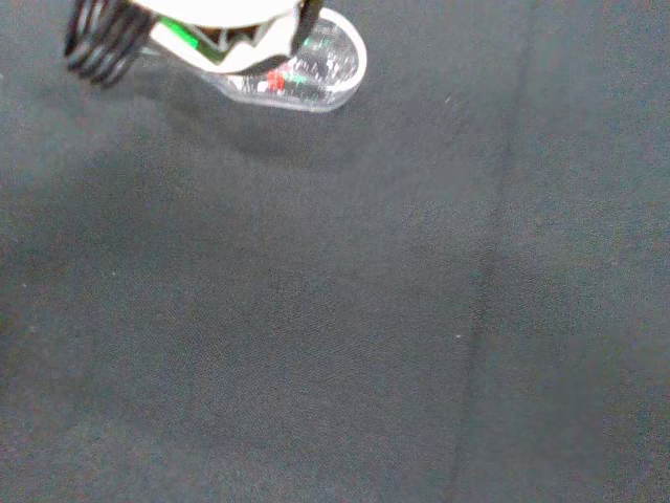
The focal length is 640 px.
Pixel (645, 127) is 0.000 m above the table.
